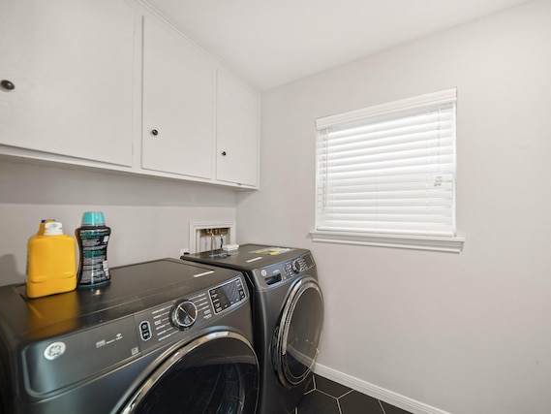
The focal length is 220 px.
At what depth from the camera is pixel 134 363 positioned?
2.05 feet

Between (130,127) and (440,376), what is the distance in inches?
86.6

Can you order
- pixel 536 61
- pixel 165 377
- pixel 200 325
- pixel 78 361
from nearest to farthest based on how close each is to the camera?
pixel 78 361, pixel 165 377, pixel 200 325, pixel 536 61

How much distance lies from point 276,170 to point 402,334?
1.49 metres

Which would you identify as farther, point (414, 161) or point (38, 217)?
point (414, 161)

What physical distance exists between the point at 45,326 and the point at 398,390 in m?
1.83

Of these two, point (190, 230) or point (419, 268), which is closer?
point (419, 268)

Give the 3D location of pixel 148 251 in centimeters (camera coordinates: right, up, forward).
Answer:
(-81, -29, 150)

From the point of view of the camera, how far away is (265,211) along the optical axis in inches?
78.3

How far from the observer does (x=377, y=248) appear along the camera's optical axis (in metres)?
1.49

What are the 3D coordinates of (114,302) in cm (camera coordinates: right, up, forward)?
(-53, -31, 77)

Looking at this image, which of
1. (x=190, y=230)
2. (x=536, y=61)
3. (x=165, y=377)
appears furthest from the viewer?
(x=190, y=230)

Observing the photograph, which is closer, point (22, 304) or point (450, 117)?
point (22, 304)

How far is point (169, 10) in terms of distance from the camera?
1230 millimetres

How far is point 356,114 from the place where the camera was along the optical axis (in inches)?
61.1

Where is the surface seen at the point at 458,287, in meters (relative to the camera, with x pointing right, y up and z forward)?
(1.05, -0.46, 1.23)

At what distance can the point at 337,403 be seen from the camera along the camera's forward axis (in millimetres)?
1435

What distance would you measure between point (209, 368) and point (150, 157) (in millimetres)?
1024

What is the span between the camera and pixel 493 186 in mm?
1145

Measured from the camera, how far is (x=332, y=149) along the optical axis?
66.8 inches

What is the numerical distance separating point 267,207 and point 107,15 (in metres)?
1.44

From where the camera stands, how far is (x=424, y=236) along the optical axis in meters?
1.31

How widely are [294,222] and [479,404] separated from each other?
4.98 feet
